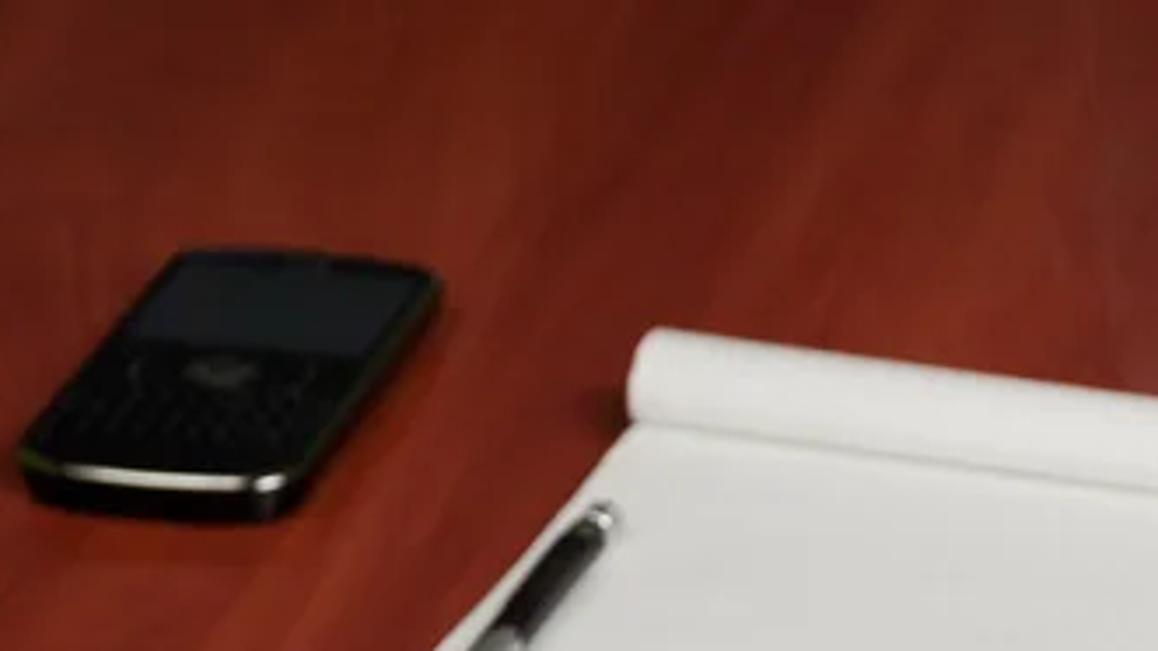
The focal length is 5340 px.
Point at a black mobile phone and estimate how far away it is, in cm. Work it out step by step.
Position in the image: (225, 383)
Edge pixels: (29, 488), (432, 274)
Size in pixels = √((432 − 29)² + (488 − 274)²) = 456 px
Physical size ≈ 10.4 cm
Depth = focal length × physical size ÷ size in pixels = 5340 × 10.4 ÷ 456 = 121.8 cm
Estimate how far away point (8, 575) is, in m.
1.18
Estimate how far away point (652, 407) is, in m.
1.22
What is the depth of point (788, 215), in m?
1.33
